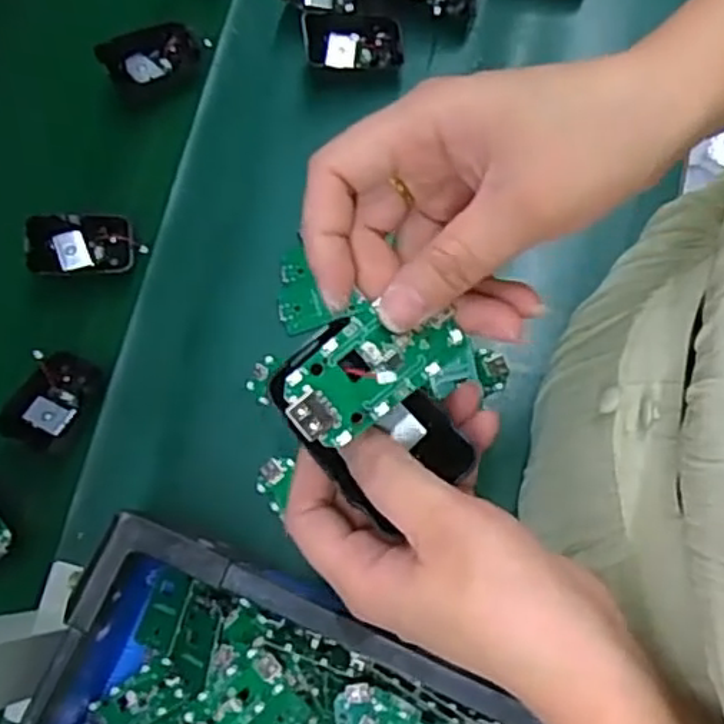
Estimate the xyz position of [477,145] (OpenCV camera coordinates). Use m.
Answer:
(0.034, -0.064, 0.239)

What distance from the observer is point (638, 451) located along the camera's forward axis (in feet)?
0.983

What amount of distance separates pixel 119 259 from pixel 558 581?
1.424 feet

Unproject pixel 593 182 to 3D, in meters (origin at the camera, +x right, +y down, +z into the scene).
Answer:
(0.068, -0.053, 0.237)

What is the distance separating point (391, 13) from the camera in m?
0.577

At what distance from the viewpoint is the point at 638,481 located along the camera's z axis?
0.976ft

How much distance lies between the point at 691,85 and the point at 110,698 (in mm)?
457

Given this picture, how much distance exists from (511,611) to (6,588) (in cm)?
41.2

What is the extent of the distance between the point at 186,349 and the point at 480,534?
356 millimetres

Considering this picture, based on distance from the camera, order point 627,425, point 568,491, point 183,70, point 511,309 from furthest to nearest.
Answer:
point 183,70, point 568,491, point 627,425, point 511,309

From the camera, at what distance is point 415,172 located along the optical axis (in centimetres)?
25.3

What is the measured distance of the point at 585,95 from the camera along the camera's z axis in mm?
234

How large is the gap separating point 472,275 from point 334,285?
0.044m

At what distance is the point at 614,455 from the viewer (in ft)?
1.019

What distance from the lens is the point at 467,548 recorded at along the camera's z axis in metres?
0.239

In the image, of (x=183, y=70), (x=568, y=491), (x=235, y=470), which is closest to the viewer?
(x=568, y=491)

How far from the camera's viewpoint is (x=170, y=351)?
55.6 centimetres

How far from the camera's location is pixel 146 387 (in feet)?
1.817

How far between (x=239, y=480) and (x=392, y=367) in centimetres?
29.5

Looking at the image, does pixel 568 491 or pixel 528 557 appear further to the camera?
pixel 568 491

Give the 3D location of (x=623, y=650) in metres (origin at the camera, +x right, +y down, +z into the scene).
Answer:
(0.078, 0.086, 0.237)

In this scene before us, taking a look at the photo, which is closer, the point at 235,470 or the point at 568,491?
the point at 568,491
